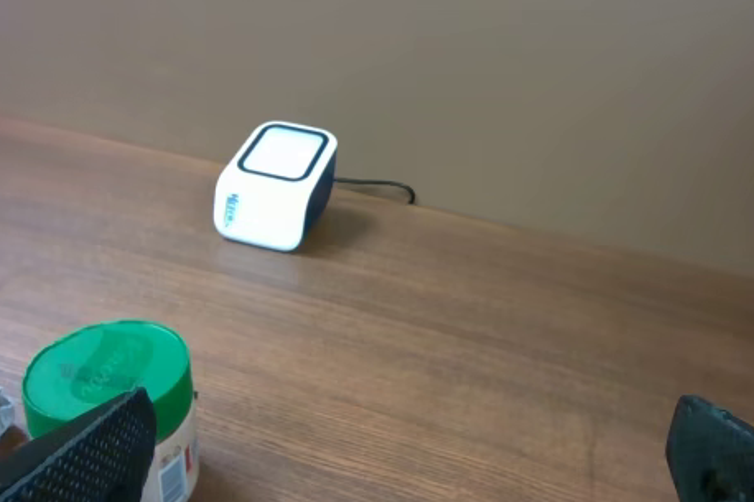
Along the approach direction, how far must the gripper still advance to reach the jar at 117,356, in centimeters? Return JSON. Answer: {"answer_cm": 11.8}
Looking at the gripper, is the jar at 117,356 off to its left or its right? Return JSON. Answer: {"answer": "left"}
